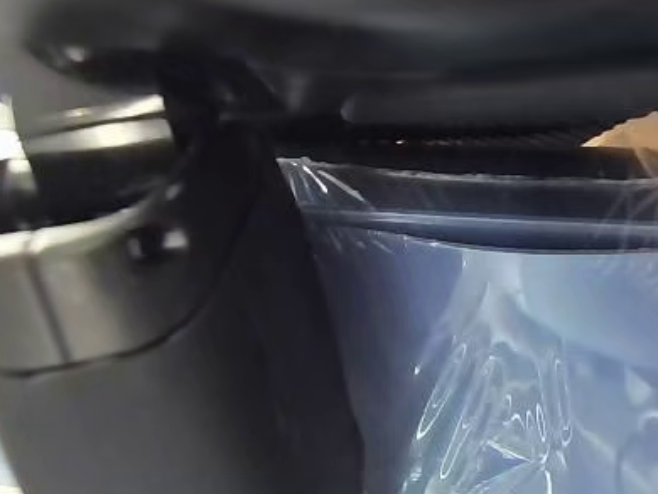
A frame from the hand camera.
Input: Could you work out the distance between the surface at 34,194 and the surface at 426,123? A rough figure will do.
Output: 4 cm
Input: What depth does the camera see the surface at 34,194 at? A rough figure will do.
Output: 5 cm
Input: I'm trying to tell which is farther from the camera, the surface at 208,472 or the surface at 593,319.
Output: the surface at 593,319
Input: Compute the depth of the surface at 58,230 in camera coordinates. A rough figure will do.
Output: 4 cm
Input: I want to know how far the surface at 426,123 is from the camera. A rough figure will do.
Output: 6 cm
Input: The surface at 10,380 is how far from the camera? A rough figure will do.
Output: 5 cm
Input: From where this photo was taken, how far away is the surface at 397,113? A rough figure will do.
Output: 6 cm
